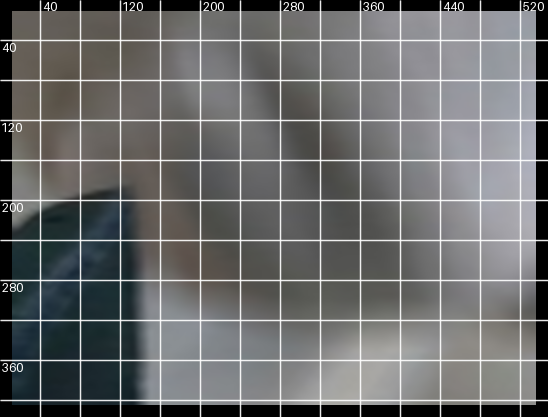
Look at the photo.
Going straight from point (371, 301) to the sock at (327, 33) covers 28 millimeters.
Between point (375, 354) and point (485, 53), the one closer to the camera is point (485, 53).
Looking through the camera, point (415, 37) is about 84 millimeters away.
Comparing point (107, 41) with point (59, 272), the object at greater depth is point (107, 41).
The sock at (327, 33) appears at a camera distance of 85 millimeters.
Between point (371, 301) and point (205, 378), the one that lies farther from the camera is point (205, 378).
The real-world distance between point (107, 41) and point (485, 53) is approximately 42 millimeters.
